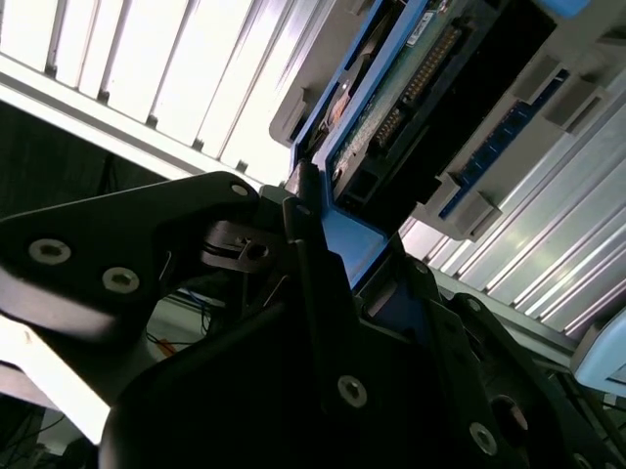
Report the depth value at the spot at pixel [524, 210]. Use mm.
351mm.
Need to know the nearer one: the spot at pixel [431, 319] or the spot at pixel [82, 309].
The spot at pixel [82, 309].
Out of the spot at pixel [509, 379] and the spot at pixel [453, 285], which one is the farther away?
The spot at pixel [453, 285].
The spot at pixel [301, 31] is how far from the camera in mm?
278mm.
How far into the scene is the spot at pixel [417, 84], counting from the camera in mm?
113mm.
